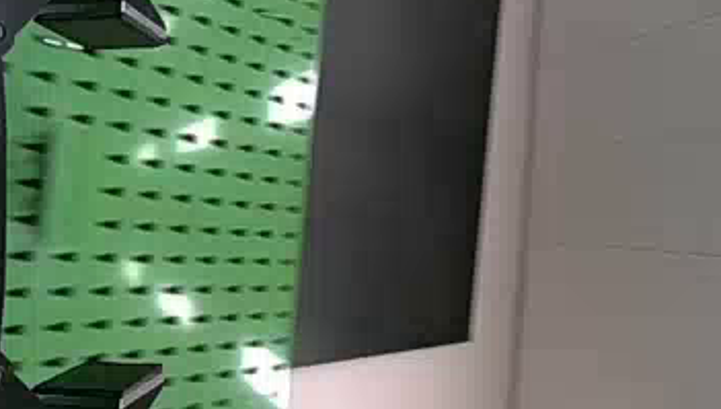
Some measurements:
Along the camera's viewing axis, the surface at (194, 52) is 74 cm out.
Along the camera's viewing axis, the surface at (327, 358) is 99 cm out.
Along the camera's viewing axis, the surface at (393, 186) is 108 cm out.
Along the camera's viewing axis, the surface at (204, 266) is 75 cm out.
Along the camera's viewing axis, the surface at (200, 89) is 74 cm out.
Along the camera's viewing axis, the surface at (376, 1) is 103 cm out.
